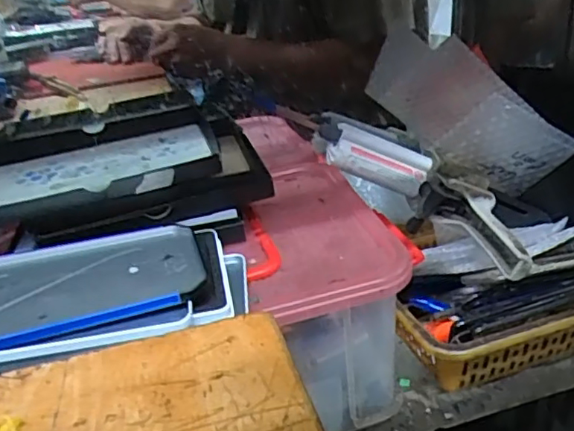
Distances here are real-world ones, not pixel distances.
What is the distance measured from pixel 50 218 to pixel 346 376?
9.72 inches

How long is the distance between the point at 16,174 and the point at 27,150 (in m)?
0.02

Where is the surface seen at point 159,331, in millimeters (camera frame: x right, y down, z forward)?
(-71, 65, 333)

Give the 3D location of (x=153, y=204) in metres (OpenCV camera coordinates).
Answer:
(-0.097, -0.008, 0.434)

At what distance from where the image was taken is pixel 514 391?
0.51m

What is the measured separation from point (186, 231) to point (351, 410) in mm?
192

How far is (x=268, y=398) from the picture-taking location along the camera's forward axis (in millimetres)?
276

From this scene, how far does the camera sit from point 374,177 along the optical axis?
0.56m

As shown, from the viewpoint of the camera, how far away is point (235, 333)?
321mm

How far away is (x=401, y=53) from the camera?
0.57 metres

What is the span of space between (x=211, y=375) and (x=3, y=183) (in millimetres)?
267

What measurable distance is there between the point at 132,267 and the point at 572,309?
356 mm

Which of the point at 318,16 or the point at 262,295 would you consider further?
the point at 318,16

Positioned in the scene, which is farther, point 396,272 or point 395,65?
point 395,65

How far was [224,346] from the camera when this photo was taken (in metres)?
0.31

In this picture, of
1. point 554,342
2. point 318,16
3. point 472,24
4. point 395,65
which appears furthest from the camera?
point 472,24

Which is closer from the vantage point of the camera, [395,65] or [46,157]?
[46,157]

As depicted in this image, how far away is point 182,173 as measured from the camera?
1.416 ft

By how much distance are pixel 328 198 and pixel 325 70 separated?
441mm

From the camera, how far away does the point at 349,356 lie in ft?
1.49

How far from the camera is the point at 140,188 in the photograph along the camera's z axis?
1.394 feet

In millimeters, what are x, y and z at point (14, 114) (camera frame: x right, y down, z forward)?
(-310, -115, 683)

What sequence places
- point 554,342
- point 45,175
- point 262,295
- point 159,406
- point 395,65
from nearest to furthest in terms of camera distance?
point 159,406
point 262,295
point 45,175
point 554,342
point 395,65
